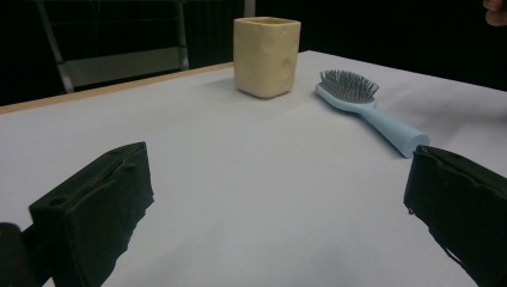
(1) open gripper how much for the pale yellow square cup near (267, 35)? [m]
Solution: 0.100 m.
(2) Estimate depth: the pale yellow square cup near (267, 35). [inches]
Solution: 14.3 in.
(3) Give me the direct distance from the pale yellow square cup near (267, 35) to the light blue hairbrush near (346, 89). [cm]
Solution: 14.0 cm.
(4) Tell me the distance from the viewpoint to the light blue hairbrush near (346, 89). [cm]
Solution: 38.6 cm.
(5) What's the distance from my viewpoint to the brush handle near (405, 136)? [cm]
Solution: 28.1 cm.
